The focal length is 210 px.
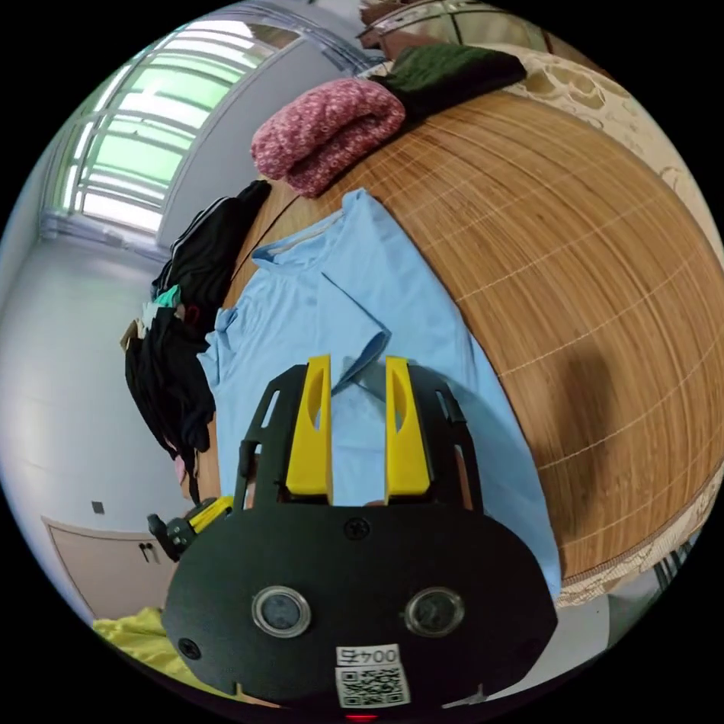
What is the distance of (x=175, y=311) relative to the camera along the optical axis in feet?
1.802

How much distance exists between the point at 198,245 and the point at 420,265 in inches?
33.89

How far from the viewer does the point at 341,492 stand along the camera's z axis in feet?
0.655

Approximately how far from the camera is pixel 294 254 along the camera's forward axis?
13.29 inches

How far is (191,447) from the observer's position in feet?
2.256

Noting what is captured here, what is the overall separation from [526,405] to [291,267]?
1.241 ft

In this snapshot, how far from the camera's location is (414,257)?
17.3 centimetres

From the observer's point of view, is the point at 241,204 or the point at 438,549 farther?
the point at 241,204

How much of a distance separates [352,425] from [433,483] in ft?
0.488

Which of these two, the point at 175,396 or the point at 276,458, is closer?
the point at 276,458

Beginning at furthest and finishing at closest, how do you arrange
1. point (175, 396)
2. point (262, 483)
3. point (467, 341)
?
1. point (175, 396)
2. point (467, 341)
3. point (262, 483)

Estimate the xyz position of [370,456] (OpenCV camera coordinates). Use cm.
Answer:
(0.8, 8.8, 18.7)

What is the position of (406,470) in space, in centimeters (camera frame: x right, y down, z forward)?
(1.5, 3.6, 6.4)

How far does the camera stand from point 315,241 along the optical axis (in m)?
0.300

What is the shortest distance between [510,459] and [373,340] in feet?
0.471

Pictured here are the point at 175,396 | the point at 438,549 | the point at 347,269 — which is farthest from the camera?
the point at 175,396

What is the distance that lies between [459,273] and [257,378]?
0.354 meters

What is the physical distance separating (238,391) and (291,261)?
284 mm

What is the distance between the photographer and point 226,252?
0.612 m

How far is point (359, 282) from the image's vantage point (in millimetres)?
215

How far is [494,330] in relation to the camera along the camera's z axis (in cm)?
14.3

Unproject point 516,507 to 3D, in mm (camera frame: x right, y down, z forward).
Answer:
(106, 99, 100)
